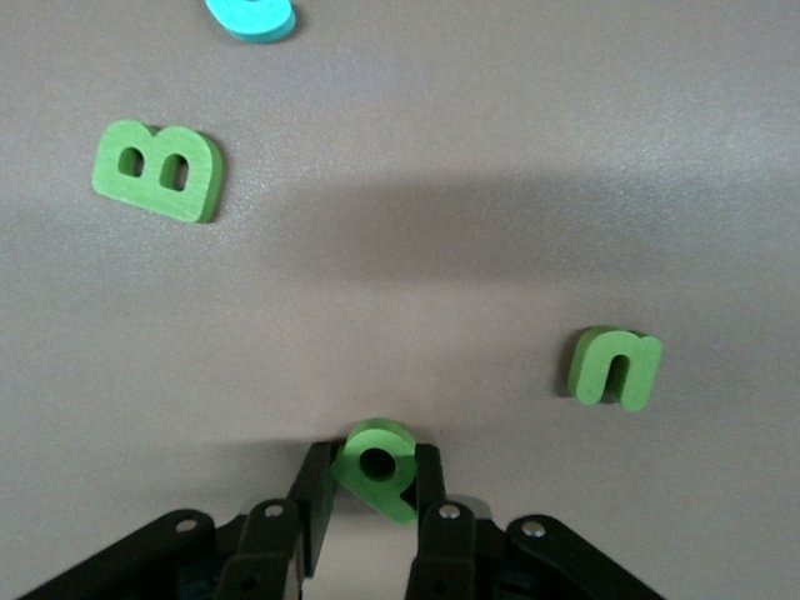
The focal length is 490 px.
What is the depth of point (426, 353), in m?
0.150
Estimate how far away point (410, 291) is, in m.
0.146
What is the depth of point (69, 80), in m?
0.132
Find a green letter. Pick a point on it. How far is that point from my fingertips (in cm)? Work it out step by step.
Where the fingertips would meet: at (373, 488), depth ≈ 16.4 cm
Green letter: at (638, 353), depth ≈ 14.4 cm
Forward = object depth − fingertip depth = 14.4 − 16.4 = -2.0 cm
Right of the fingertips ≈ 8.0 cm
Down from the fingertips ≈ -4.8 cm
Total distance = √(forward² + right² + down²) = √((-2.0)² + 8.0² + (-4.8)²) = 9.5 cm
